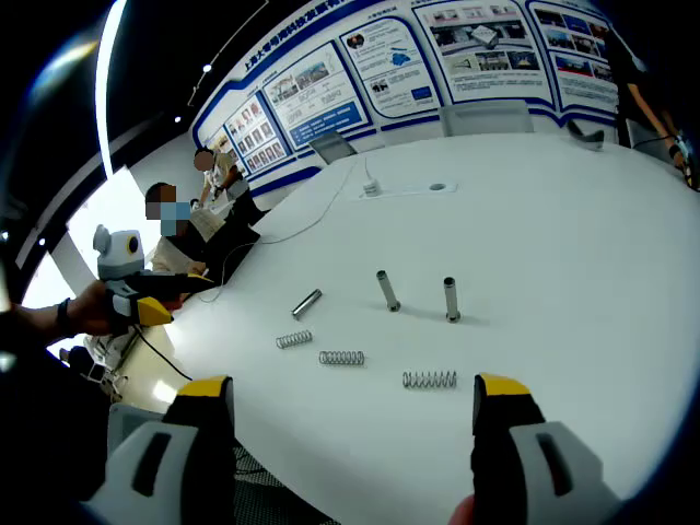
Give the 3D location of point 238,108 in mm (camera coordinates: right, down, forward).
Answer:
(-1654, -2331, 2388)

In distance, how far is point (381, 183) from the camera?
2.062 feet

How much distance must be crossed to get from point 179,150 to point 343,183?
183.45 inches

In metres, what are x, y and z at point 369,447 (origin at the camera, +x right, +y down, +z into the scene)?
(0.013, 0.158, 0.162)

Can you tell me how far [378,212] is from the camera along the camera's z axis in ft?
1.611

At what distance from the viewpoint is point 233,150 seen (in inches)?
120.50

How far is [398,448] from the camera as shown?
0.153 meters

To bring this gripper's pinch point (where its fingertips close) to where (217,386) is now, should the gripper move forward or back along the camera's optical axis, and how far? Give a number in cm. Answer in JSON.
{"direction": "back", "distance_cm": 4.3}

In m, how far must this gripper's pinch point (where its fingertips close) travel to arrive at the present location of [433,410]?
0.101

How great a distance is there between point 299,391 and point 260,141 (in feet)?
11.239

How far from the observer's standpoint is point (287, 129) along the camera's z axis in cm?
241.1

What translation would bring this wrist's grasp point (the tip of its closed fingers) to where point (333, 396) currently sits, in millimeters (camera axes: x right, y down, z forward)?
(-27, 71, 92)

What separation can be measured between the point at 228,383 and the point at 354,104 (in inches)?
97.69

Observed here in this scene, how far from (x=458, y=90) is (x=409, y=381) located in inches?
84.70

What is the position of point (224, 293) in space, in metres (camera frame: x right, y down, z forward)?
(-0.319, 0.055, 0.502)

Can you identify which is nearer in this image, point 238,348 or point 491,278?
point 491,278

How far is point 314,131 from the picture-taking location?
230.4cm

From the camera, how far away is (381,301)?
11.70 inches

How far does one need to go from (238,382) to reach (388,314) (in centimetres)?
23.4

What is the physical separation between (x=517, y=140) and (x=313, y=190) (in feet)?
2.691

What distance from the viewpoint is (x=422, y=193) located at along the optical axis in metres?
0.487

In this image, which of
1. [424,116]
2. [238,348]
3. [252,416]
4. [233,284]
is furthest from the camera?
[424,116]

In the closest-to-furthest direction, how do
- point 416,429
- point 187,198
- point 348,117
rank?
point 416,429 < point 348,117 < point 187,198

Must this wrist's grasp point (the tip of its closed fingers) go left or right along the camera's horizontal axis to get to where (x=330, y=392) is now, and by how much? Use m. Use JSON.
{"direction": "left", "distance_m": 0.029}

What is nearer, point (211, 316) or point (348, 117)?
point (211, 316)

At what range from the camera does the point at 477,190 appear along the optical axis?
410 mm

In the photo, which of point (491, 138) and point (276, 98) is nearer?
point (491, 138)
